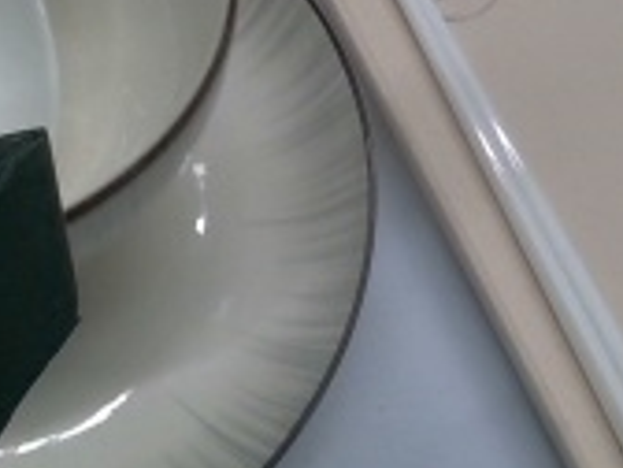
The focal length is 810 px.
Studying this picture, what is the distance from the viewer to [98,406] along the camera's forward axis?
185mm

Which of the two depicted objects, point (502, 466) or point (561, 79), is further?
point (561, 79)

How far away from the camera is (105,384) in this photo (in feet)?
0.611

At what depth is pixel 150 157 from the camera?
0.434 feet

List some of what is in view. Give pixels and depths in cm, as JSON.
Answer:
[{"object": "plate", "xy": [239, 295], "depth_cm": 19.4}]

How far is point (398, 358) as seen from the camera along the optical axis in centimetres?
20.3

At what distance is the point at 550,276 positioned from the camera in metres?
0.206

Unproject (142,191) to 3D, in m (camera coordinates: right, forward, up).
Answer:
(-0.029, 0.142, 0.008)

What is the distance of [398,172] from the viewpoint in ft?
0.719

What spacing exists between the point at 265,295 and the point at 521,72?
10.1 centimetres

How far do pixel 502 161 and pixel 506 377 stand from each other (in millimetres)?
57

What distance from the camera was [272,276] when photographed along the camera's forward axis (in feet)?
0.633

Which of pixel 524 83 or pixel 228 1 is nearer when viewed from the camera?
pixel 228 1

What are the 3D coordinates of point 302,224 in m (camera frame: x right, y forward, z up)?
(-0.002, 0.195, 0.002)

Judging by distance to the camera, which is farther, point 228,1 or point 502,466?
point 502,466

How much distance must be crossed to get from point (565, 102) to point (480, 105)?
28mm

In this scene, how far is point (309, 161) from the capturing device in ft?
0.644

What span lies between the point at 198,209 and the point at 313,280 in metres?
0.035
